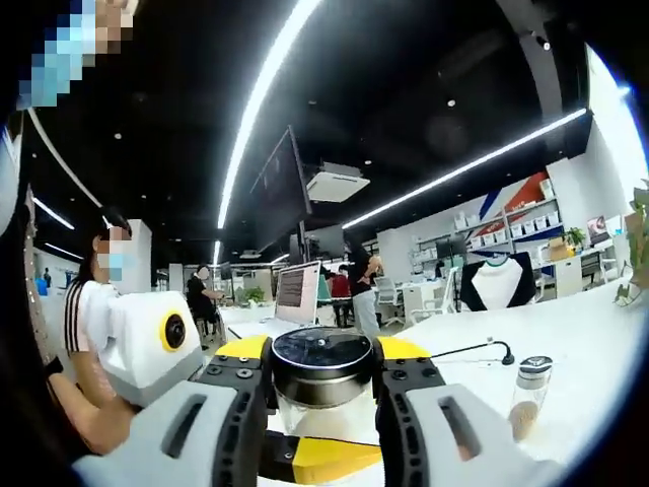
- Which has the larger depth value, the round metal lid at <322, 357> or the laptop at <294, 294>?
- the laptop
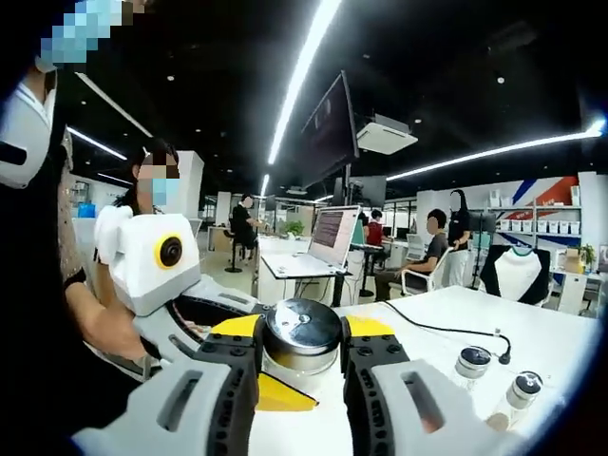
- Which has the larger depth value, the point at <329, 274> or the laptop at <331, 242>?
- the laptop at <331, 242>
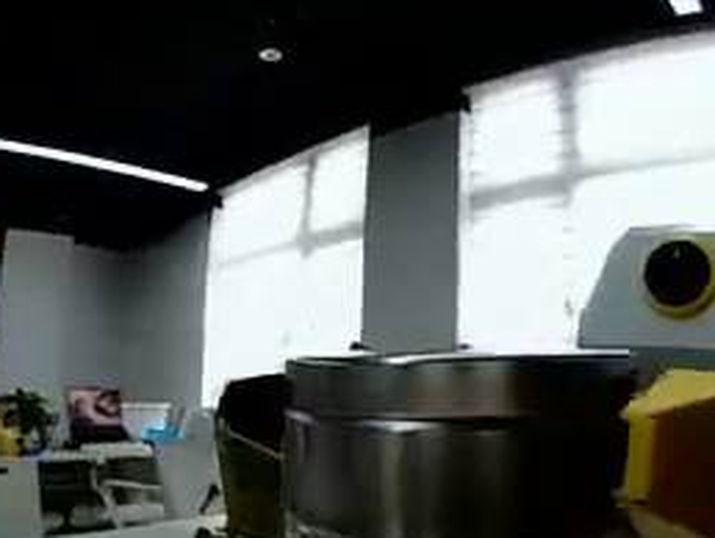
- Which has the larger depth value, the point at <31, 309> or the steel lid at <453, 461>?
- the point at <31, 309>
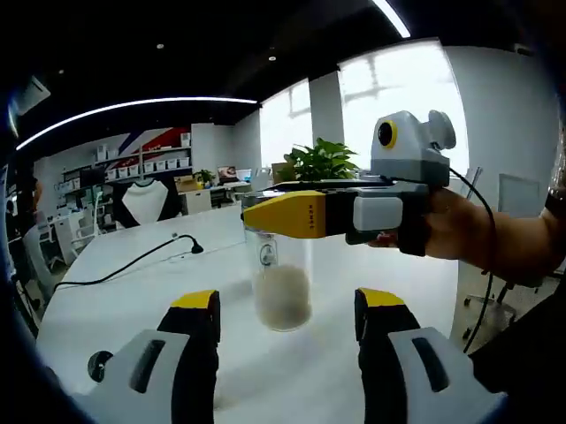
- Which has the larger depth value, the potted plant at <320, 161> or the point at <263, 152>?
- the point at <263, 152>
